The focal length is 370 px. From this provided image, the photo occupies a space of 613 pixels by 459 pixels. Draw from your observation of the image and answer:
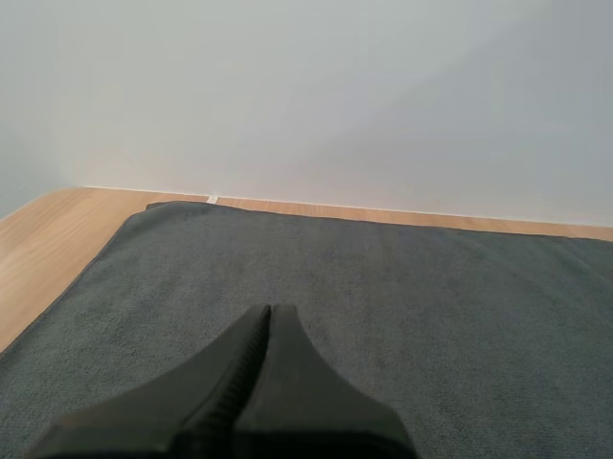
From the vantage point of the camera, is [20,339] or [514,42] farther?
[514,42]

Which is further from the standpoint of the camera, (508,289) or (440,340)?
(508,289)

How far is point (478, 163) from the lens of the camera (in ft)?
1.484

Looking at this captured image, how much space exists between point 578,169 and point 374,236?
26.8 centimetres

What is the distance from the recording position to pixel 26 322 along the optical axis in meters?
0.289

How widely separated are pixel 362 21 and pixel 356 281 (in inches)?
10.33

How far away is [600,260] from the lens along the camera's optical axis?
0.418 m

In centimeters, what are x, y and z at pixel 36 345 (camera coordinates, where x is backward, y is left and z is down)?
(-26.9, 20.2, 8.6)

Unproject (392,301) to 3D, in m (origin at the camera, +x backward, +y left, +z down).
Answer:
(-0.334, -0.071, 0.066)

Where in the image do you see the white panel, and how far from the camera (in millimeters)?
(306,86), 413 millimeters

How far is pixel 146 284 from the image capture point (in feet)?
1.092

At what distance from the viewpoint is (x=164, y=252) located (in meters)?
0.374

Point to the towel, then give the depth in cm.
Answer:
(402, 306), 32.9 cm

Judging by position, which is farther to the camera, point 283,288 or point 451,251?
point 451,251

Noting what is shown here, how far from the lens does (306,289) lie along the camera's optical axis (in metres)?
0.342

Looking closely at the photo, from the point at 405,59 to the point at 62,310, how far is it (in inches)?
15.78

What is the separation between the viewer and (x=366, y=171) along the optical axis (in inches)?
18.32

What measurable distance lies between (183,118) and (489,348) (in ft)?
1.308

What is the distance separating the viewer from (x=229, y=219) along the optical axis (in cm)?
44.0
